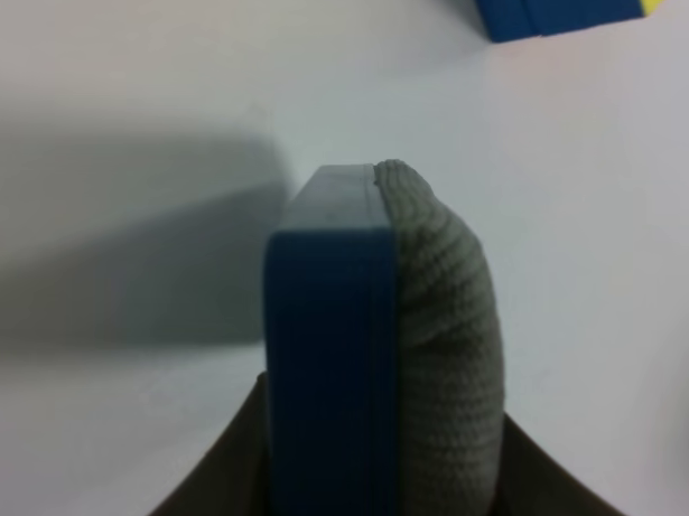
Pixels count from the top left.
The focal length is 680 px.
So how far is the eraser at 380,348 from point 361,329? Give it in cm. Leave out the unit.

0.3

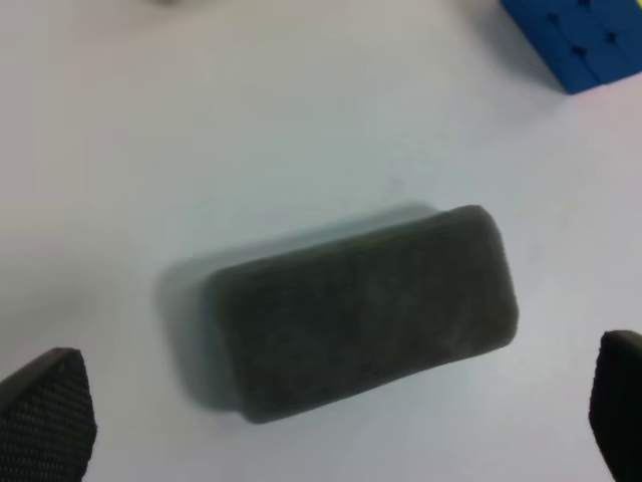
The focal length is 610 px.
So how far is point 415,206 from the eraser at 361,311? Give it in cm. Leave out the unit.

5.5

